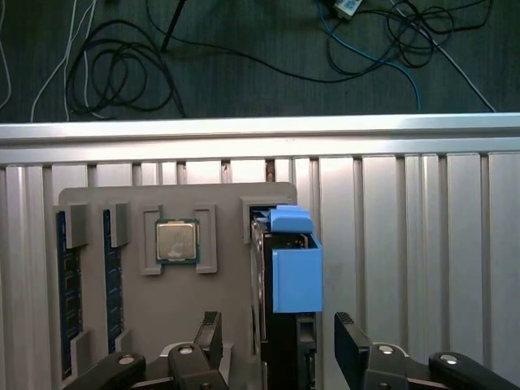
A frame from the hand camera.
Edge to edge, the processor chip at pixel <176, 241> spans 35 mm.
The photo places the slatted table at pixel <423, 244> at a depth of 297 mm.
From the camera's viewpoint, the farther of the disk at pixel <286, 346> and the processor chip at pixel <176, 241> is the processor chip.
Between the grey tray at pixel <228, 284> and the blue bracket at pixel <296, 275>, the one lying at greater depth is the grey tray.
